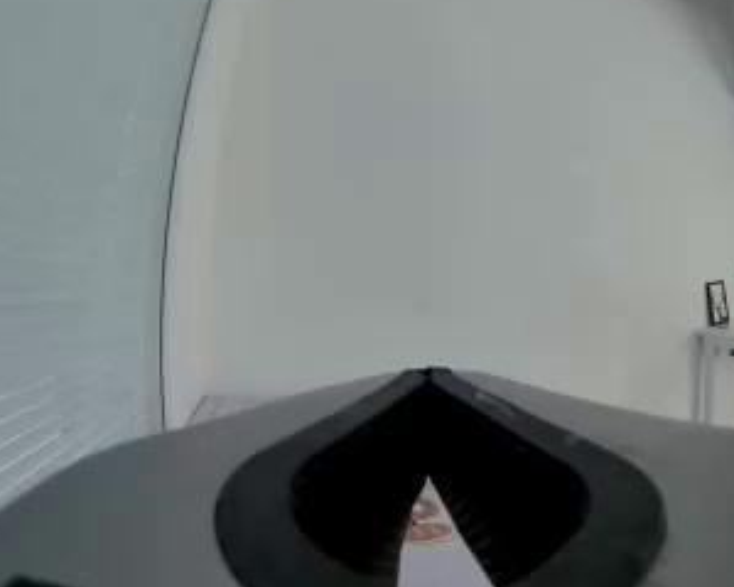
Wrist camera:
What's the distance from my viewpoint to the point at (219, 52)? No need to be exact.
The camera sees the point at (219, 52) at a depth of 0.77 m.

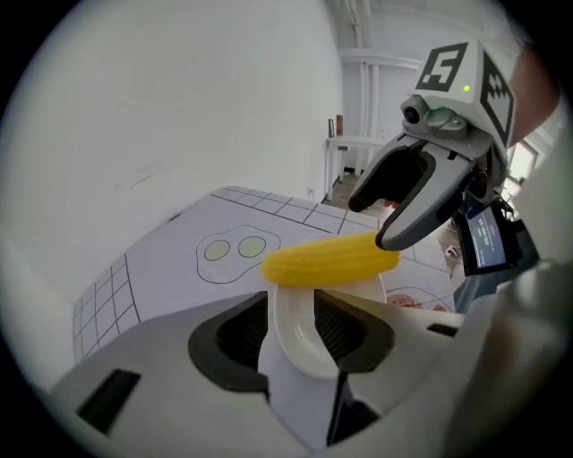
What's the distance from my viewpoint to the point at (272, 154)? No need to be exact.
The camera sees the point at (272, 154) at a depth of 0.59 m.

